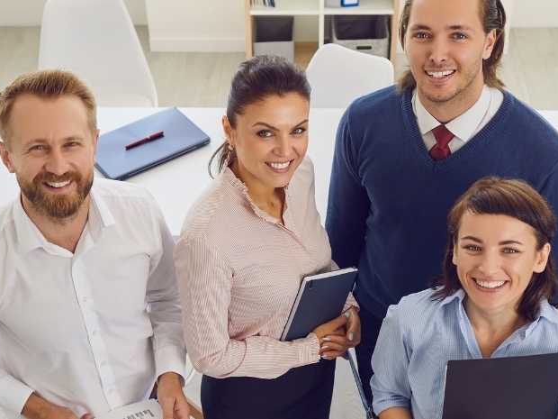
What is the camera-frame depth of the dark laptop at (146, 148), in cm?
327.1
